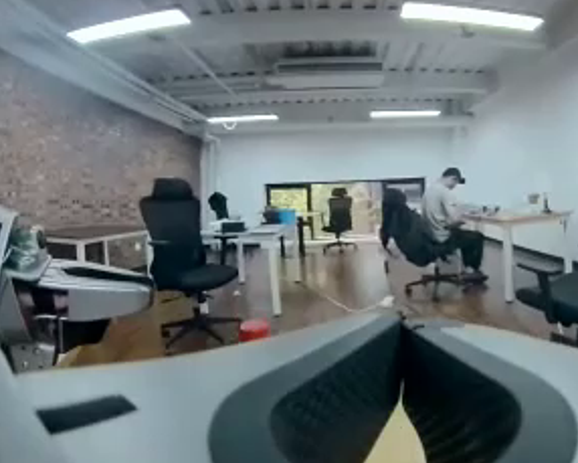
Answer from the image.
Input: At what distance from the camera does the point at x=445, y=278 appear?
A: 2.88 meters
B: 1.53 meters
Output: A
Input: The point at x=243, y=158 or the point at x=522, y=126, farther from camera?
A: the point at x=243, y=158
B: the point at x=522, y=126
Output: A
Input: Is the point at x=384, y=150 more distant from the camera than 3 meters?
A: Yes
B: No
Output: A
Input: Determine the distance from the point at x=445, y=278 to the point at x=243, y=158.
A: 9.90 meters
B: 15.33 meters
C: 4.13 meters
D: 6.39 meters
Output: C
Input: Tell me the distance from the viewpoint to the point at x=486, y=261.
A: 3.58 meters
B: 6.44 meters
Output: A
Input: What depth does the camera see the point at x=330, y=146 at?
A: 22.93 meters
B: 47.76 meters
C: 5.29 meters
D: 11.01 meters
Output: C
